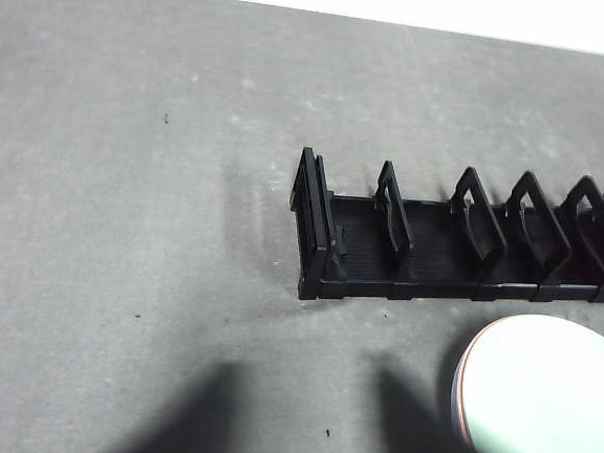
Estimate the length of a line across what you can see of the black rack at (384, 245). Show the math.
Real size ≈ 12.2 cm
Edges: (461, 296), (463, 174)
Apparent size = sqrt((463 - 461)^2 + (296 - 174)^2) = 122 px
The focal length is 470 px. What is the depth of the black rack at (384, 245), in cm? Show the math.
Depth = focal length * real size / apparent size = 470 * 12.2 / 122 = 47.0 cm
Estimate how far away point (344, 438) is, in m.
0.368
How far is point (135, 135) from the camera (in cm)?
51.4
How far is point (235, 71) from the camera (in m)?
0.611
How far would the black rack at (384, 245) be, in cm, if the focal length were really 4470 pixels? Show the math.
Depth = focal length * real size / apparent size = 4470 * 12.2 / 122 = 447.0 cm
